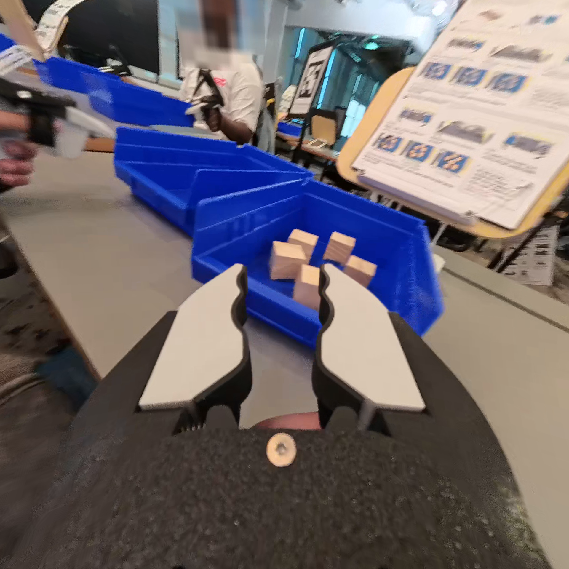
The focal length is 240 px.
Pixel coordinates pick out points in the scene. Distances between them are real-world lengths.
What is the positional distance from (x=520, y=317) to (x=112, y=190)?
76.1 cm

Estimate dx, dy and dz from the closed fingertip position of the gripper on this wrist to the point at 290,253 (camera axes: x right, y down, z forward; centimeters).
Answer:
(0.9, -3.1, 16.8)

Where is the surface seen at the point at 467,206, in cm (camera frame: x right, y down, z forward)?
(29.3, -12.5, 38.2)

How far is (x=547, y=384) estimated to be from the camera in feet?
0.963

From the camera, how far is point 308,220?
1.502ft

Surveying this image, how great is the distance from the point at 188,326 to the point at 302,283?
0.189m

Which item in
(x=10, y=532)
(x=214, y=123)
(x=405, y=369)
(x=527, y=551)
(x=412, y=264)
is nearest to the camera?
(x=527, y=551)

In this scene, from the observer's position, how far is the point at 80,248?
0.911 ft

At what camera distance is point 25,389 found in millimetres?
216

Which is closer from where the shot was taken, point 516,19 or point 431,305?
point 431,305

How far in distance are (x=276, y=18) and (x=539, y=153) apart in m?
6.953

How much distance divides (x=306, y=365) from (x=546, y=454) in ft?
0.742

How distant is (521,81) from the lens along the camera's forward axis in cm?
38.0

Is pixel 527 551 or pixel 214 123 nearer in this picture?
pixel 527 551

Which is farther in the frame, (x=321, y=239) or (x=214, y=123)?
(x=214, y=123)

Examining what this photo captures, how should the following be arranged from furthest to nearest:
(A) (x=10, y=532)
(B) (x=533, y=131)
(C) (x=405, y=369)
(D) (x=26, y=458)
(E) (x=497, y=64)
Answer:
(E) (x=497, y=64) > (B) (x=533, y=131) > (D) (x=26, y=458) > (A) (x=10, y=532) > (C) (x=405, y=369)

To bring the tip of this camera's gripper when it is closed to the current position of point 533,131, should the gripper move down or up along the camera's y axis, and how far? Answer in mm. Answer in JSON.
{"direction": "up", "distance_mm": 222}

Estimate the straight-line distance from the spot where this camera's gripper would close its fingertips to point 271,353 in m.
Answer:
0.113

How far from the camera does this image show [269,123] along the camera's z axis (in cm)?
133.4

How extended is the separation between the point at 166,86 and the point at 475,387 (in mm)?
5653

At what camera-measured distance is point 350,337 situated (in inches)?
3.20

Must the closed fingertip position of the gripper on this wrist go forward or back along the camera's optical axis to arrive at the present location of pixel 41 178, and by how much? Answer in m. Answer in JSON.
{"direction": "forward", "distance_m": 0.247}

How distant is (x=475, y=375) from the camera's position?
0.274m

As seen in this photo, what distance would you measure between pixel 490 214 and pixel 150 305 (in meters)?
0.486

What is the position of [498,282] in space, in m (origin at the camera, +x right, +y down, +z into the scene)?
(0.491, -0.004, 0.547)

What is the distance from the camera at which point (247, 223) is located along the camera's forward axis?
29.5 centimetres

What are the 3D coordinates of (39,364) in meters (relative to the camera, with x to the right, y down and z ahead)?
(-0.288, 0.095, 0.280)
